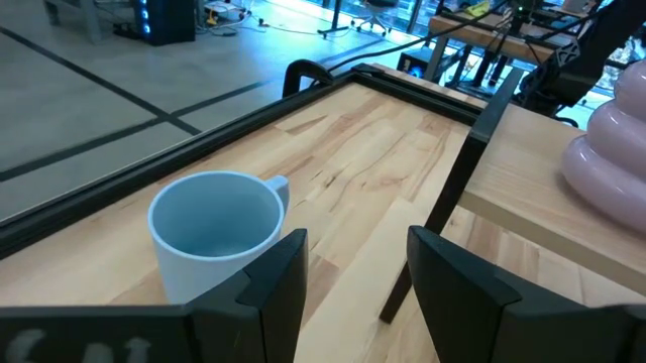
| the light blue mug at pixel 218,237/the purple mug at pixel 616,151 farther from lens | light blue mug |
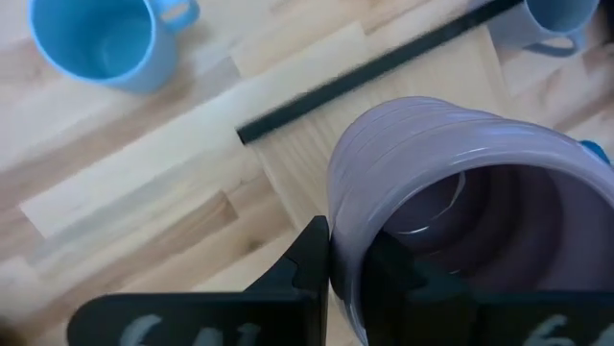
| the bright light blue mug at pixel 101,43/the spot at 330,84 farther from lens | bright light blue mug at pixel 101,43 |
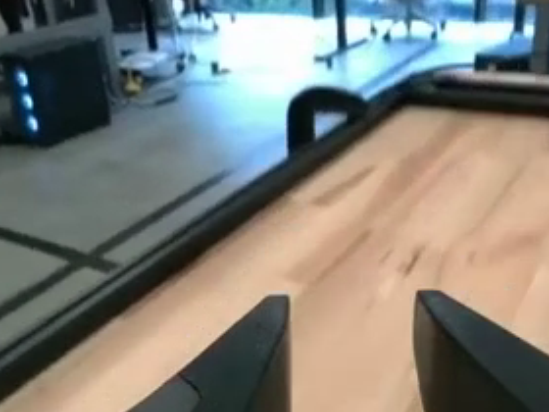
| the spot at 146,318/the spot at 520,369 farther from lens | spot at 146,318 |
